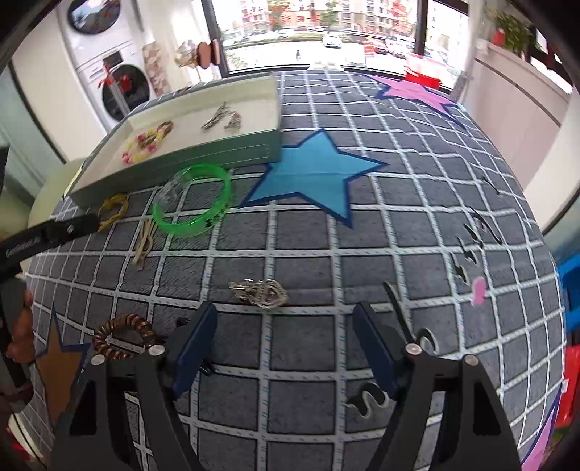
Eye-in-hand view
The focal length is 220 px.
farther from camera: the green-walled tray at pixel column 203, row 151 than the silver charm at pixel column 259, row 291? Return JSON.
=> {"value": true}
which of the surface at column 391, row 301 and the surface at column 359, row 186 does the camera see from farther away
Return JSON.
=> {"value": "surface at column 359, row 186"}
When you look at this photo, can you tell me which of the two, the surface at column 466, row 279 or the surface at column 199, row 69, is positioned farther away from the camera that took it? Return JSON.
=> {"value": "surface at column 199, row 69"}
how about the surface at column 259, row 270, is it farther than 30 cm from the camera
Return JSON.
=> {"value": false}
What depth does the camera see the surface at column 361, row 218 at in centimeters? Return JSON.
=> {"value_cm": 15.7}
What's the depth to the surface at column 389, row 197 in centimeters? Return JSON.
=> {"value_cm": 16.5}
